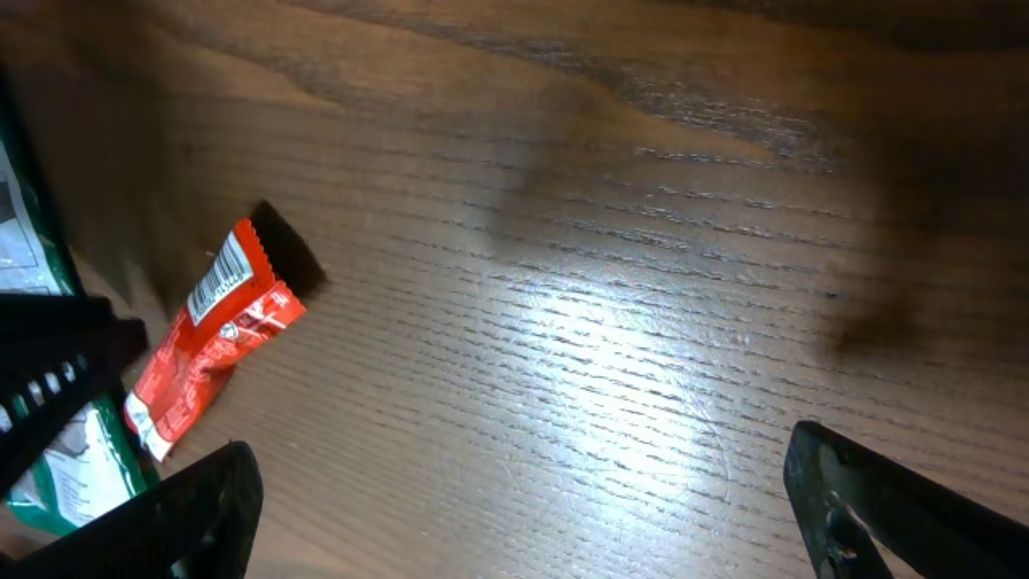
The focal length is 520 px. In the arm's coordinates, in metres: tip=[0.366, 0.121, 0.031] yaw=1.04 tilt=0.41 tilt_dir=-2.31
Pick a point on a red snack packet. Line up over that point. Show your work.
Red snack packet: at (241, 306)
Going straight down, the gripper lands at: (578, 370)
Offset right in the picture ≈ -0.106 m
Offset up in the picture ≈ 0.004 m
Picture right, in the arm's axes = (cos(yaw), sin(yaw)) = (cos(1.04), sin(1.04)) = (0.506, 0.862)
Picture up, in the arm's axes = (-sin(yaw), cos(yaw)) = (-0.862, 0.506)
Move = offset right * picture right + offset up * picture up = -0.106 * (0.506, 0.862) + 0.004 * (-0.862, 0.506) = (-0.057, -0.089) m
Goal = tip + move = (0.366, 0.121) + (-0.057, -0.089) = (0.309, 0.032) m
Length of the move = sqrt((-0.057)^2 + (-0.089)^2) = 0.106 m
Lined up before moving (within 0.02 m)? 0.106 >= 0.02, so no
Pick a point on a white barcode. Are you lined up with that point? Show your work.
White barcode: at (230, 272)
Going straight down, the gripper lands at: (578, 370)
Offset right in the picture ≈ -0.111 m
Offset up in the picture ≈ 0.014 m
Picture right, in the arm's axes = (cos(yaw), sin(yaw)) = (cos(1.04), sin(1.04)) = (0.506, 0.862)
Picture up, in the arm's axes = (-sin(yaw), cos(yaw)) = (-0.862, 0.506)
Move = offset right * picture right + offset up * picture up = -0.111 * (0.506, 0.862) + 0.014 * (-0.862, 0.506) = (-0.068, -0.089) m
Goal = tip + move = (0.366, 0.121) + (-0.068, -0.089) = (0.298, 0.032) m
Length of the move = sqrt((-0.068)^2 + (-0.089)^2) = 0.112 m
Lined up (within 0.02 m)? 0.112 >= 0.02, so no
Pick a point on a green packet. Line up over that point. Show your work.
Green packet: at (84, 476)
Going straight down, the gripper lands at: (578, 370)
Offset right in the picture ≈ -0.239 m
Offset up in the picture ≈ -0.107 m
Picture right, in the arm's axes = (cos(yaw), sin(yaw)) = (cos(1.04), sin(1.04)) = (0.506, 0.862)
Picture up, in the arm's axes = (-sin(yaw), cos(yaw)) = (-0.862, 0.506)
Move = offset right * picture right + offset up * picture up = -0.239 * (0.506, 0.862) + (-0.107) * (-0.862, 0.506) = (-0.029, -0.260) m
Goal = tip + move = (0.366, 0.121) + (-0.029, -0.260) = (0.337, -0.139) m
Length of the move = sqrt((-0.029)^2 + (-0.260)^2) = 0.262 m
Lined up before moving (within 0.02 m)? 0.262 >= 0.02, so no
